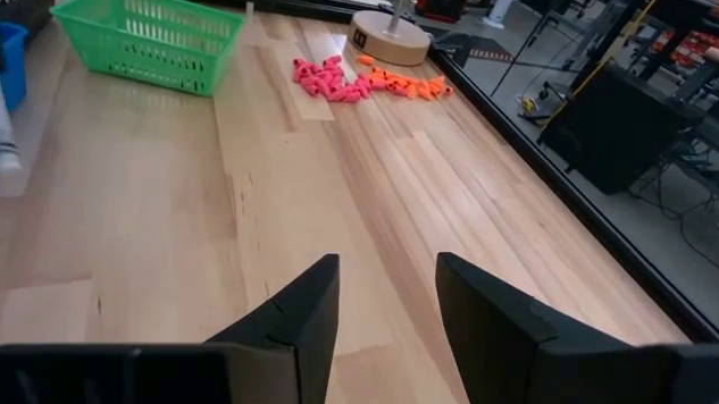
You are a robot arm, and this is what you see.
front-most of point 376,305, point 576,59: Point 376,305.
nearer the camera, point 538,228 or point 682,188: Point 538,228.
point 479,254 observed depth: 35 cm.
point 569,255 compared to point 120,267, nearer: Point 120,267.
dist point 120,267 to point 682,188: 330 cm.
